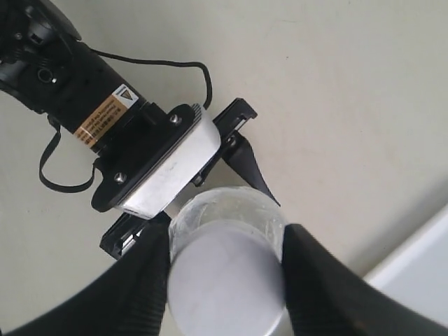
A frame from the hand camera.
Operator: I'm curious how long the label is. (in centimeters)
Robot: Approximately 5.2 centimeters
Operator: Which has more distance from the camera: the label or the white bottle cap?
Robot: The label
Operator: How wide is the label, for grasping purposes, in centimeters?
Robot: Approximately 1.5 centimeters
